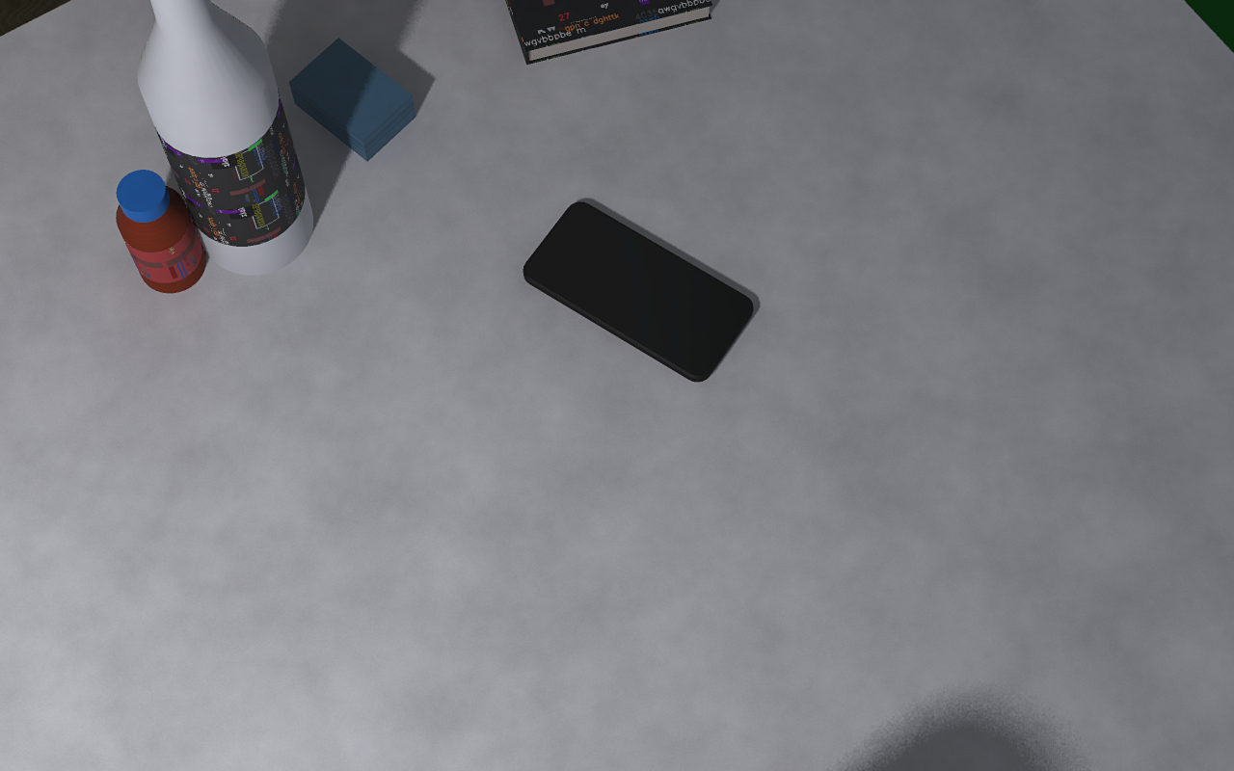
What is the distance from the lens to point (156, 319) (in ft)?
4.129

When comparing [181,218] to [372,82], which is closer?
[181,218]

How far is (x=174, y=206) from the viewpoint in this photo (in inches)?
47.44

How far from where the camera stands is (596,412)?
1233 millimetres

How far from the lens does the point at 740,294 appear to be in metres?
1.259

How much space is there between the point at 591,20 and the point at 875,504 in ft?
1.288

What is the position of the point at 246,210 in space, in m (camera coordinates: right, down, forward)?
(-0.229, -0.108, 1.195)

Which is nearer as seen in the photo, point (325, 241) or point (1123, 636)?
point (1123, 636)

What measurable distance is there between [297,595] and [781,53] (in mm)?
501

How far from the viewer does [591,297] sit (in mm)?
1258

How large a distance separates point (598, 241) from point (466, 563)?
235 mm

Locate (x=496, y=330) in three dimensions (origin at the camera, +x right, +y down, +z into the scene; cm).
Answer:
(-7.8, -3.6, 125.7)

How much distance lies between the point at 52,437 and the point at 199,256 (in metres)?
0.148

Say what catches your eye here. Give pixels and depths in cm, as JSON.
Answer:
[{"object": "bottle", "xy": [159, 232], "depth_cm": 120.1}]

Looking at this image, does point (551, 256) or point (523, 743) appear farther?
point (551, 256)

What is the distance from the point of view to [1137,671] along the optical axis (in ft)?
3.827

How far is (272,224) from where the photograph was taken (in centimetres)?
122.2

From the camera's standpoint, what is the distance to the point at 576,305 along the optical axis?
1255mm
